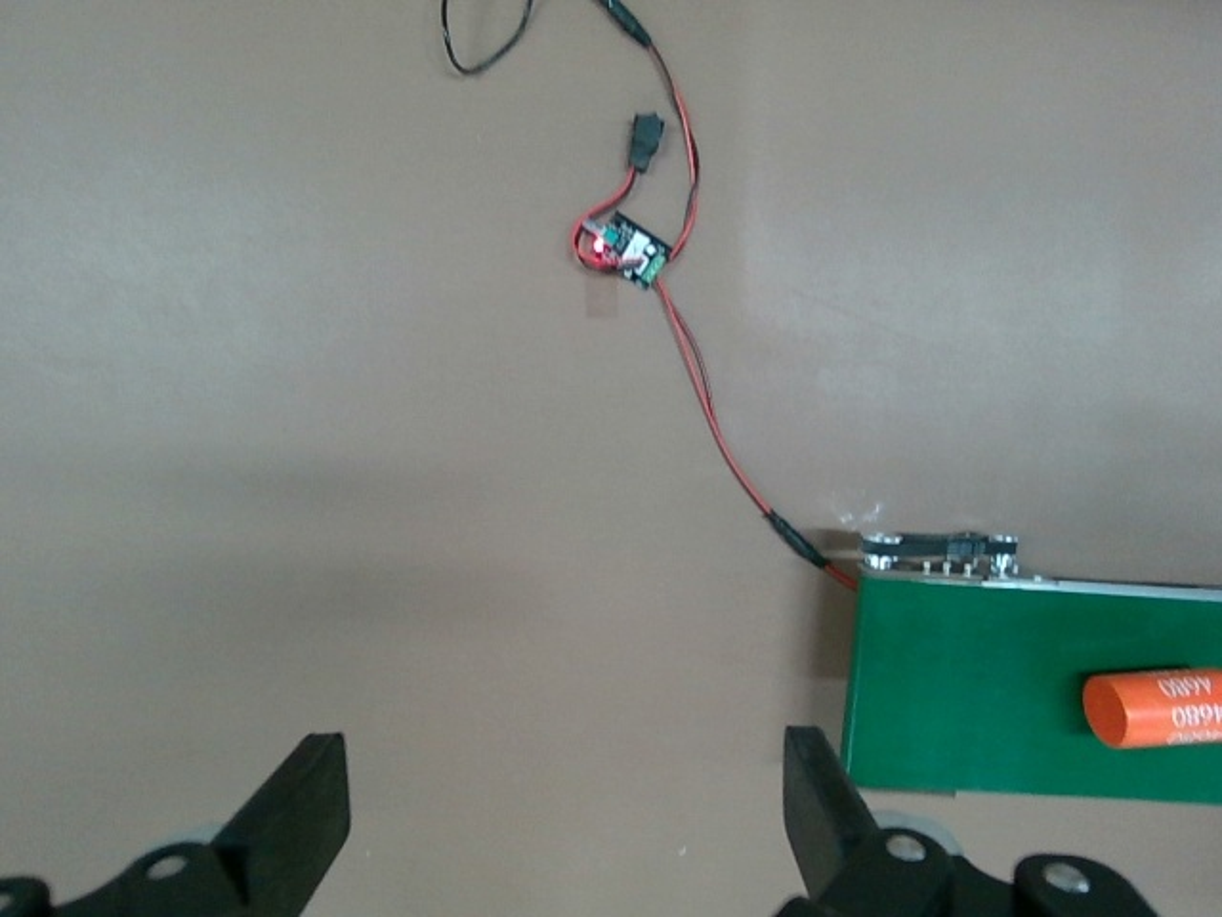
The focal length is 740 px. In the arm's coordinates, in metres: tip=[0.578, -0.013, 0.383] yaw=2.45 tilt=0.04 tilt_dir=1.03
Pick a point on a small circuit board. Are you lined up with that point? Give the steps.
Small circuit board: pixel (627, 247)
Spot straight below the gripper: (600, 481)
Gap right in the picture ≈ 0.024 m
Gap up in the picture ≈ 0.169 m
Picture right, in the arm's axes = (cos(yaw), sin(yaw)) = (cos(2.45), sin(2.45)) = (-0.770, 0.638)
Picture up, in the arm's axes = (-sin(yaw), cos(yaw)) = (-0.638, -0.770)
Move = gap right * picture right + gap up * picture up = 0.024 * (-0.770, 0.638) + 0.169 * (-0.638, -0.770) = (-0.126, -0.115) m
New position = tip + move = (0.578, -0.013) + (-0.126, -0.115) = (0.452, -0.128) m
Length of the move = sqrt((-0.126)^2 + (-0.115)^2) = 0.171 m
Lined up (within 0.02 m)? 0.171 >= 0.02, so no
